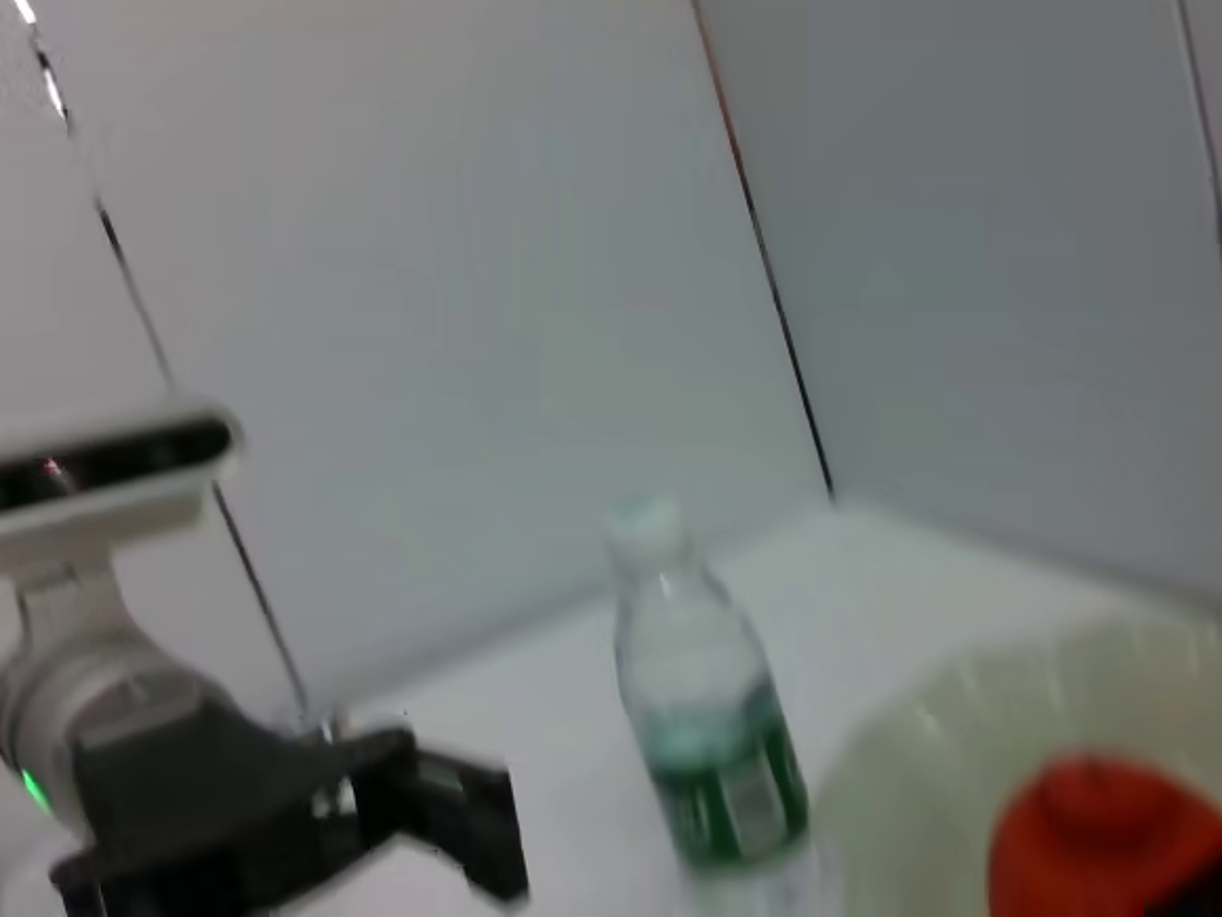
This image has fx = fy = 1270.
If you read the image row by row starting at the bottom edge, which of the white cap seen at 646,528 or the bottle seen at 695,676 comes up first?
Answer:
the bottle
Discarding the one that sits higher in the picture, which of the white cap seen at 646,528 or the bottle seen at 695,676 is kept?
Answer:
the bottle
